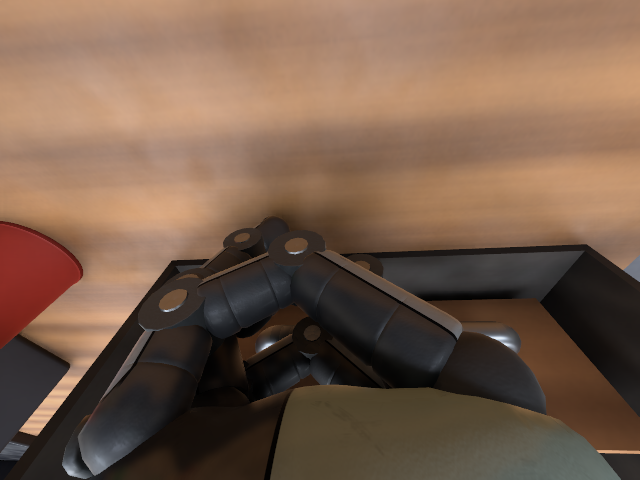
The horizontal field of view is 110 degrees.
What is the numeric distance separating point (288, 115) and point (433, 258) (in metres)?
0.121

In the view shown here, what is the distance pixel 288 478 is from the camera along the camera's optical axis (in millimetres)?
25

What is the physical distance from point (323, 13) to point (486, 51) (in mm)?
64

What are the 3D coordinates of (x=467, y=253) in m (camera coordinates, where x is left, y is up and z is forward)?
(-0.096, -0.009, 0.147)

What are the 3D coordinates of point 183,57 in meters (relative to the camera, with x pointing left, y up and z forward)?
(0.055, 0.074, 0.092)

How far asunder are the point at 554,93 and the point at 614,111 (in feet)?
0.101

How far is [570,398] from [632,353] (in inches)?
1.86

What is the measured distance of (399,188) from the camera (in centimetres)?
12.5

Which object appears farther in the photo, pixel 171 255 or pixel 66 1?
pixel 171 255

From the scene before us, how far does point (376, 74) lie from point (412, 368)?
0.347 feet

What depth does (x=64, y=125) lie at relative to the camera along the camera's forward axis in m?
0.109

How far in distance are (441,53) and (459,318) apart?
0.477 feet

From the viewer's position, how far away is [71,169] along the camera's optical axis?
12.3 centimetres

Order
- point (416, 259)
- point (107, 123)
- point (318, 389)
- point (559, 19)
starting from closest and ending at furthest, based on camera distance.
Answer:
point (318, 389) → point (559, 19) → point (107, 123) → point (416, 259)

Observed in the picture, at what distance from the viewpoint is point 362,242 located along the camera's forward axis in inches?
5.89

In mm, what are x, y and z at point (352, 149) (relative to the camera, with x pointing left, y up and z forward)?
(-16, 45, 113)

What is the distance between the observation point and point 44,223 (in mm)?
146

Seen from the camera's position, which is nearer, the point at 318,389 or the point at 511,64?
the point at 318,389

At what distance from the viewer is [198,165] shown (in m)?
0.120

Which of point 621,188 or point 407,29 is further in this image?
point 621,188

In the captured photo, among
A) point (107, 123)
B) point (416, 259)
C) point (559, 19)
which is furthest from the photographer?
point (416, 259)

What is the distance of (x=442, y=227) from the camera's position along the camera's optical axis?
141mm

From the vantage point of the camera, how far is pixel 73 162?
12.0 cm
